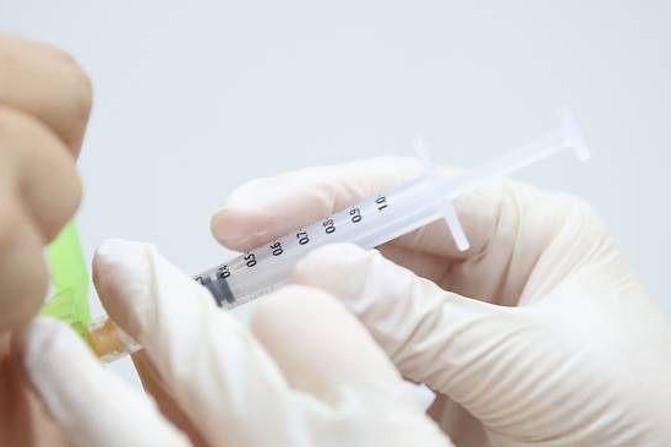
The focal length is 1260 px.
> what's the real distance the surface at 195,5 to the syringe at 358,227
Close to 138mm.
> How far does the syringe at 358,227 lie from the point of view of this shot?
The depth is 246mm.
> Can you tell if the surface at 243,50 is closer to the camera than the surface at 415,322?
No.
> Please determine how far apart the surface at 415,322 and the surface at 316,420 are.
Around 54mm.
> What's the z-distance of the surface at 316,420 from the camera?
It's roughly 192mm from the lens.
